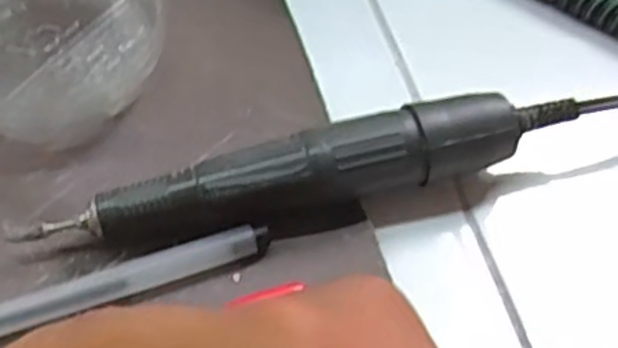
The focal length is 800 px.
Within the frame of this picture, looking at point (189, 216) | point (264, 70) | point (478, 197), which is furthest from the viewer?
point (264, 70)

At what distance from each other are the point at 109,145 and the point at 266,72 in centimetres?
6.9

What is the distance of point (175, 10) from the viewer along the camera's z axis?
13.07 inches

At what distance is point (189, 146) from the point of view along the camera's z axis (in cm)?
29.5

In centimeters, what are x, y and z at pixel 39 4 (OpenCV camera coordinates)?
(-10.7, -6.7, 31.4)

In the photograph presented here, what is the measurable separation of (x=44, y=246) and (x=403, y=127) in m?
0.13

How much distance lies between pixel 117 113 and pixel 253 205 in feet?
0.24

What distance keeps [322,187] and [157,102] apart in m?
0.08

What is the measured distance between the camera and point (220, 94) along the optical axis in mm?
310

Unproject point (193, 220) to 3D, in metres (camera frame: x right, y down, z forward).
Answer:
(-0.037, 0.015, 0.258)

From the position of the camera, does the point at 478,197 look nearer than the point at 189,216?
No

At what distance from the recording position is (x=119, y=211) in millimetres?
253

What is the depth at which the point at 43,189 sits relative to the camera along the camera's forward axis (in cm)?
27.9

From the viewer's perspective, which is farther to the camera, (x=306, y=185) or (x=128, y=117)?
(x=128, y=117)

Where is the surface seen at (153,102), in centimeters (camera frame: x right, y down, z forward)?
(-5.9, -2.7, 30.3)

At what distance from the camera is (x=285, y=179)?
0.26 metres

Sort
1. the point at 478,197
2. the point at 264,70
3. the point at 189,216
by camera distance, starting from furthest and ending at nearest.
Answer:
the point at 264,70
the point at 478,197
the point at 189,216

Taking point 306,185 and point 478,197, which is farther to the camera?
point 478,197

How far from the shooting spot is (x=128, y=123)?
0.975ft

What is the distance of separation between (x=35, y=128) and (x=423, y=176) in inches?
5.60

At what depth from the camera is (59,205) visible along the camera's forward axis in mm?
276

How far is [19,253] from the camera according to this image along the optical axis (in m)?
0.26

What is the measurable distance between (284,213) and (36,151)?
0.10 meters
